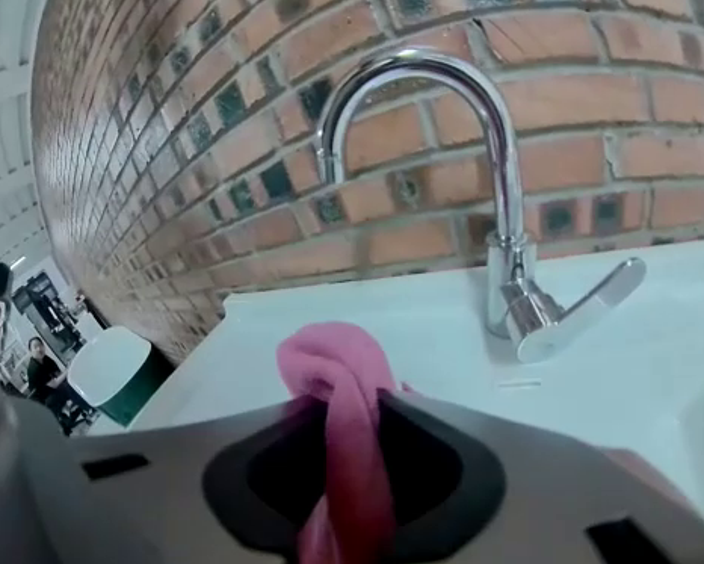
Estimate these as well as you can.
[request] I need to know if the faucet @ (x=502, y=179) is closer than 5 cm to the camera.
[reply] No.
